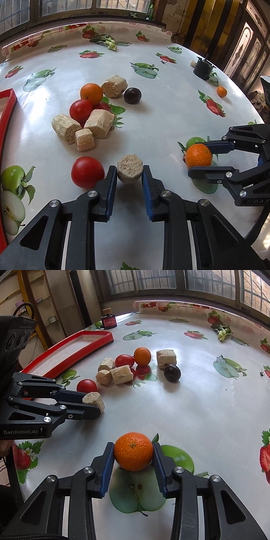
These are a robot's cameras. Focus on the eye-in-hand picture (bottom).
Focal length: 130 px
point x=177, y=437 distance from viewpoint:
13.6 centimeters
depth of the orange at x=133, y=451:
9.9 centimeters
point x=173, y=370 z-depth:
18.0 centimeters
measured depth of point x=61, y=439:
15.3 centimeters
